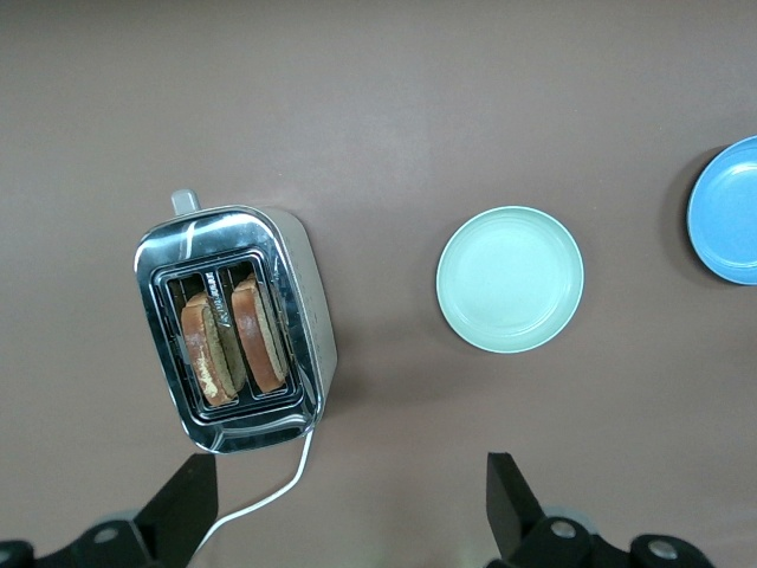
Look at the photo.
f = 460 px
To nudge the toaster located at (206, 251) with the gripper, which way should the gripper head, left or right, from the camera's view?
left
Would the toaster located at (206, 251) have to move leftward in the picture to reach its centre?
no
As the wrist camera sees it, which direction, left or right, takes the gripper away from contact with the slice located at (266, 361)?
right
